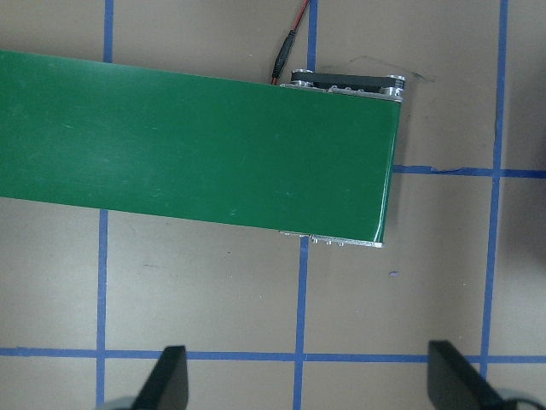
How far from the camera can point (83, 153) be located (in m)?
0.409

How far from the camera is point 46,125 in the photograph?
1.334 feet

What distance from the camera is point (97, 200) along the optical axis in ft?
1.344

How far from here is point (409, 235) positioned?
497 mm

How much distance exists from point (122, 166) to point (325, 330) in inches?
12.24

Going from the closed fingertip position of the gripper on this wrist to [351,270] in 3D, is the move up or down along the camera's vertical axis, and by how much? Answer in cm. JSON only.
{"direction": "down", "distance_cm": 2.5}

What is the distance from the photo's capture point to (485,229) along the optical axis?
1.644ft

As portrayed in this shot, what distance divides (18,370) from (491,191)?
0.632m

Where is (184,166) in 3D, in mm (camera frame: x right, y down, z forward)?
(-98, -37, 412)

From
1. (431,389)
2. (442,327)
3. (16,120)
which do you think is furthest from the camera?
(442,327)

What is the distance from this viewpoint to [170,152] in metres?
0.411

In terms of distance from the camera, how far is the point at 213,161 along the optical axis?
0.413 meters

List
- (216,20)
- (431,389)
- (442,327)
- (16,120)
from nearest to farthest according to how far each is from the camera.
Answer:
1. (431,389)
2. (16,120)
3. (216,20)
4. (442,327)

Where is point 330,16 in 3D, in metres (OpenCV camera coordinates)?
(0.064, -0.226, 0.479)

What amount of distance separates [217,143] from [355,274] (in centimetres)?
23.8

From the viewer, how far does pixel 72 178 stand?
1.341 ft

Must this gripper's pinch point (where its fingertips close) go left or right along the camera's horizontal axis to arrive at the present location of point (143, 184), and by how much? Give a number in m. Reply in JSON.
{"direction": "left", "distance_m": 0.151}

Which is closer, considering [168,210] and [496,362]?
[168,210]

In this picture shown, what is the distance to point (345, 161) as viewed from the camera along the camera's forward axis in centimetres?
41.7

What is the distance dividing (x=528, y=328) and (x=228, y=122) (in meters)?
0.463

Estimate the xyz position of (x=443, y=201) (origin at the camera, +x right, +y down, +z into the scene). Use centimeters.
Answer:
(20.8, -0.2, 49.7)

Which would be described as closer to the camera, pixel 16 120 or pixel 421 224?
pixel 16 120

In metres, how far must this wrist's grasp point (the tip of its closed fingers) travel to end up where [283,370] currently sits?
0.372

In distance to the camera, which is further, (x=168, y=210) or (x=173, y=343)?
(x=173, y=343)

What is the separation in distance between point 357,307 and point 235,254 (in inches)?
6.65

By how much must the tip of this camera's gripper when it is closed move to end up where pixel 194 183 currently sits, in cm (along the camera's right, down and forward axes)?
(-9.8, -8.0, 25.3)

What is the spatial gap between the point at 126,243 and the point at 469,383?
0.439 metres
